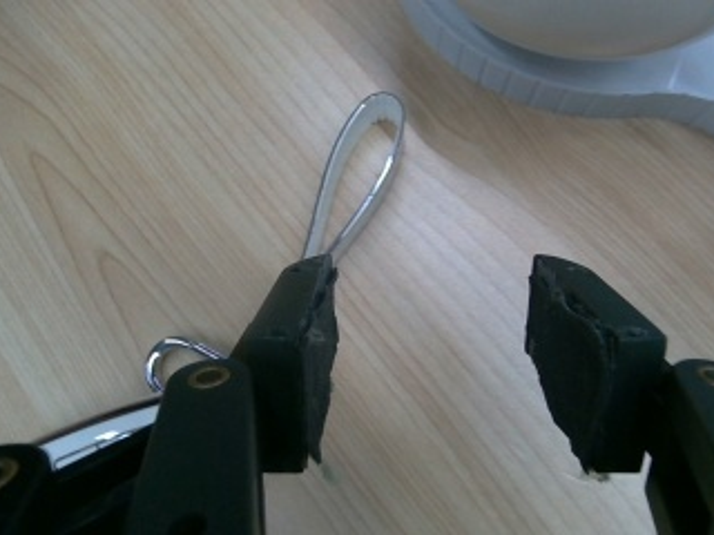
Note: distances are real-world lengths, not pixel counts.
**How far does the point at (259, 199) sit from the point at (661, 469)?**
approx. 5.8 in

**Could you check which is nearer to the camera, the point at (204, 130) or the point at (661, 469)?**
the point at (661, 469)

**From this vantage point, how far off is the point at (259, 199)?**
approx. 7.0 in

**Please report the distance between the lens and the point at (14, 393).**
approx. 6.8 in

**Estimate how far from the lens the point at (338, 63) is.**
approx. 7.4 in

